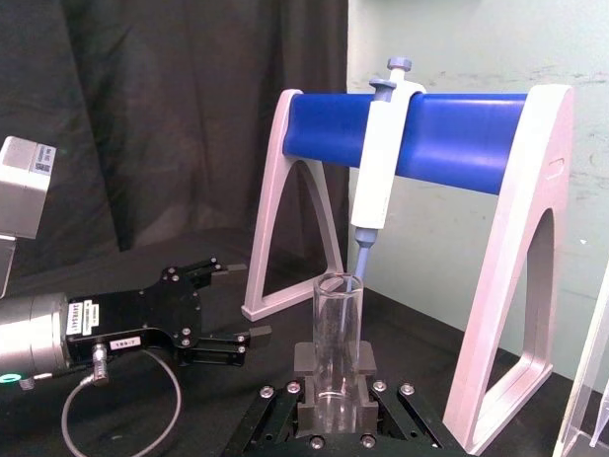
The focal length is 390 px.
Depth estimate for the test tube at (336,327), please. 137 mm
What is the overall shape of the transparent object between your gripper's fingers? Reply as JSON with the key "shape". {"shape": "cylinder"}
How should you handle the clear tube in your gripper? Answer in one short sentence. Hold it upright with a gentle but steady grip, since it may be fragile.
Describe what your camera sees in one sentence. My gripper holds a clear glass tube upright in front of a pipette hanging on a blue and pale pink stand, with another robot arm's gripper to the left on a black surface.
